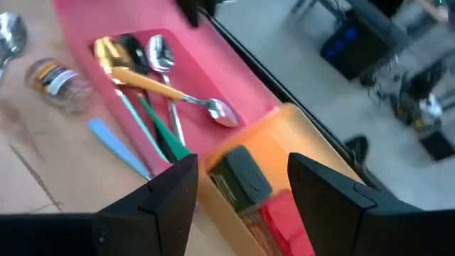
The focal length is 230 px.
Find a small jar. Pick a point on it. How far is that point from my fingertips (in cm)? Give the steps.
Where the fingertips would meet: at (249, 166), depth ≈ 10.9 cm
Small jar: at (60, 84), depth ≈ 23.9 cm
Ahead = object depth - fingertip depth = 23.9 - 10.9 = 13.0 cm
Right of the fingertips ≈ -18.3 cm
Down from the fingertips ≈ -6.2 cm
Straight-line distance = √(ahead² + right² + down²) = √(13.0² + (-18.3)² + (-6.2)²) = 23.3 cm
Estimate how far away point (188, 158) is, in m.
0.099
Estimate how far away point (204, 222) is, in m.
0.265
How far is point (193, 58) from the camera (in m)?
0.401
